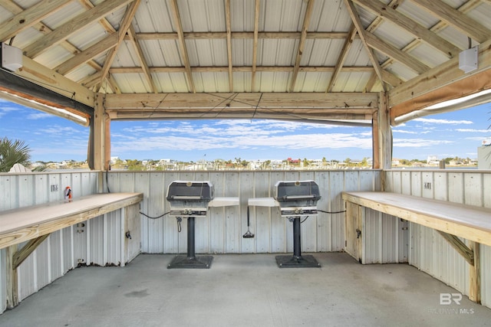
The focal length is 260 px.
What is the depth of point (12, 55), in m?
2.703
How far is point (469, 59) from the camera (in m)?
2.848
